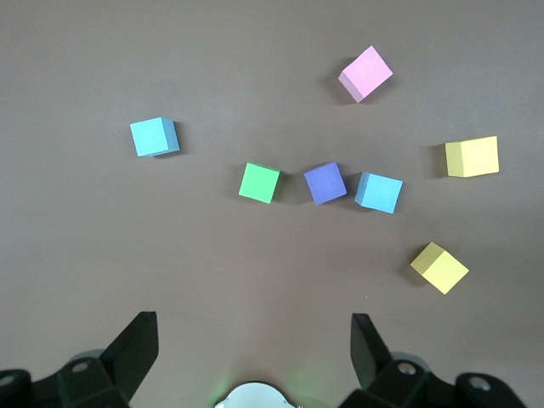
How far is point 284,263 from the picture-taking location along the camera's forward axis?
67.8 cm

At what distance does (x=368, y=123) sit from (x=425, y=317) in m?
0.415

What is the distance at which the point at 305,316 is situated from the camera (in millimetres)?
694

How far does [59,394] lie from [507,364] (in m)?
0.856

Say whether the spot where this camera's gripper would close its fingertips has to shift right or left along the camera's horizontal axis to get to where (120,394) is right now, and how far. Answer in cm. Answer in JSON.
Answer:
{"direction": "left", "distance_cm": 3.0}

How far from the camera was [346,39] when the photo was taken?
0.605 meters

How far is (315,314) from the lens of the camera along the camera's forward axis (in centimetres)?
69.2

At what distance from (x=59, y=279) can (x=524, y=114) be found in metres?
0.994

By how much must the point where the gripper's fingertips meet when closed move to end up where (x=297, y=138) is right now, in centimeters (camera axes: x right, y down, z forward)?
(5.4, -19.7, 47.3)

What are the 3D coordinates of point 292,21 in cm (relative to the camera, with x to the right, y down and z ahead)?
(3.3, -34.3, 60.4)

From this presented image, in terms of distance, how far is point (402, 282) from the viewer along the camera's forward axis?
26.43 inches

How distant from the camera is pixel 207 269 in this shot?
689 millimetres

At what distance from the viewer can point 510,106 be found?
0.606 metres

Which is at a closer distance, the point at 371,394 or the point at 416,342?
the point at 371,394

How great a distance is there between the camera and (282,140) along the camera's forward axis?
0.639 meters

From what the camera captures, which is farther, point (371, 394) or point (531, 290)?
point (531, 290)

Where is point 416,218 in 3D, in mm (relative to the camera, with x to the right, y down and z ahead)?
(281, 22, 649)

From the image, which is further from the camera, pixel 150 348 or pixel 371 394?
pixel 150 348

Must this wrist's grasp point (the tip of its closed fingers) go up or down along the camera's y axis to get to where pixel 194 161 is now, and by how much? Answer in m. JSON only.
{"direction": "up", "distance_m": 0.153}

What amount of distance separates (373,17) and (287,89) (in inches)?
7.90

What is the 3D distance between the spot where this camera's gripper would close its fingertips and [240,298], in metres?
0.550

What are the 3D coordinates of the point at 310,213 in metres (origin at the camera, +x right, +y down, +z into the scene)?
(0.072, 0.012, 0.659)

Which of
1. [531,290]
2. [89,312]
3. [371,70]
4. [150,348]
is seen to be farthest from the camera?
[89,312]

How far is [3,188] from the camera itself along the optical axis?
2.243 feet

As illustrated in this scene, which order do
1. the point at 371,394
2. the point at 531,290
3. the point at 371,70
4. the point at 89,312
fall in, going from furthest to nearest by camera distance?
the point at 89,312
the point at 531,290
the point at 371,70
the point at 371,394

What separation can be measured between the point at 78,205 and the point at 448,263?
739mm

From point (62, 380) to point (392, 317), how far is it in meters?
0.686
